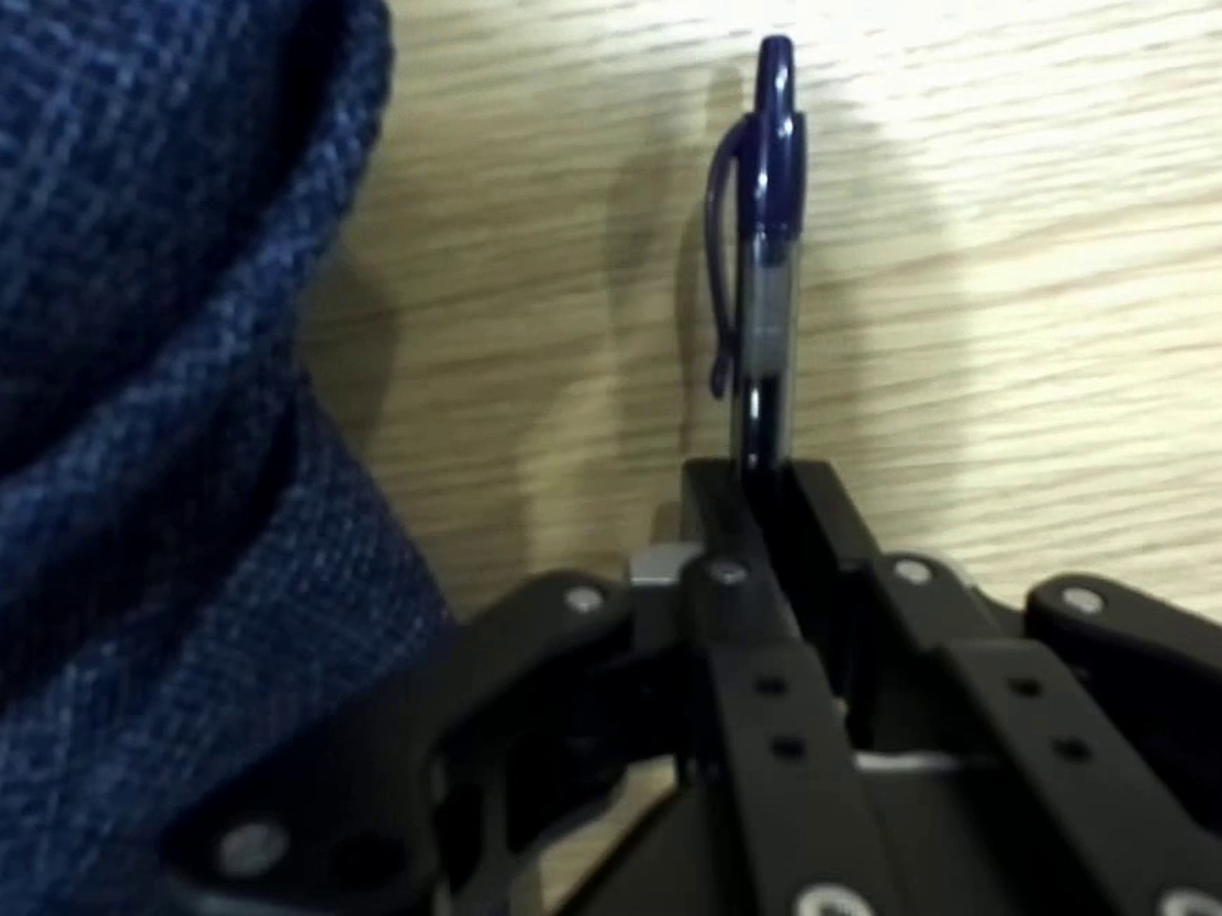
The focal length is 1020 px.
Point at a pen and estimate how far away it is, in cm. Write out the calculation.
Location: (771, 191)
Opposite edges: (737, 455), (767, 37)
Size in pixels = sqrt((767 - 737)^2 + (455 - 37)^2) = 419 px
Physical size ≈ 6.3 cm
Depth = focal length * physical size / size in pixels = 1020 * 6.3 / 419 = 15.3 cm
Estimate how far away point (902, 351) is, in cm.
18.0
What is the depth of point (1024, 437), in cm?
18.5
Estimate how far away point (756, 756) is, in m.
0.088
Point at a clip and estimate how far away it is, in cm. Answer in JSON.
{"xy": [712, 245], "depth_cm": 16.9}
